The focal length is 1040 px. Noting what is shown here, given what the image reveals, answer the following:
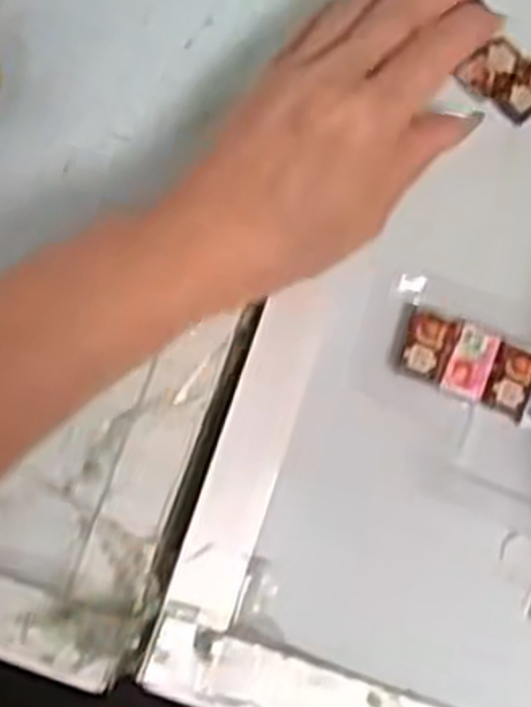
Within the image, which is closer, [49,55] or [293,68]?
[293,68]

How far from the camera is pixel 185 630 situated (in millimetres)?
394

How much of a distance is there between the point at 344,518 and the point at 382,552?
18 millimetres

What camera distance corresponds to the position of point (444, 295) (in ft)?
1.30

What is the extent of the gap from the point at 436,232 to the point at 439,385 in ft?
0.20

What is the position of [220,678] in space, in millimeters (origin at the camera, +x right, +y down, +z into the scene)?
(-14, 111, 392)

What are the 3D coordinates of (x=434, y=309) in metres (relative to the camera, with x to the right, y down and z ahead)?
(0.064, -0.017, 0.395)

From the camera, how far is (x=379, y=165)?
0.34 metres

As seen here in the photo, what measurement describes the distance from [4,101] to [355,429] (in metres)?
0.19

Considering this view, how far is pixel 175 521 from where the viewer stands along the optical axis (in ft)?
1.31

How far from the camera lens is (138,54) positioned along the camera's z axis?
41.8 cm

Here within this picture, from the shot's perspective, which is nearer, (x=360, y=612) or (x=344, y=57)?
(x=344, y=57)

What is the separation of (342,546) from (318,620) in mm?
26

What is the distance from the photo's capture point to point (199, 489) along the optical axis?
401mm

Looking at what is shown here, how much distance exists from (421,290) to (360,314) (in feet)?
0.08

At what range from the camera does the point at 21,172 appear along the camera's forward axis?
419 millimetres

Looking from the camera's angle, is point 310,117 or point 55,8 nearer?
point 310,117

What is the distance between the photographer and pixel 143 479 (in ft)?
1.33

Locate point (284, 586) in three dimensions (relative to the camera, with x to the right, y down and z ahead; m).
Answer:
(0.008, 0.082, 0.395)

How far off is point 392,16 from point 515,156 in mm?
80

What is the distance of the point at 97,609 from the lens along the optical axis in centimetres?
39.6
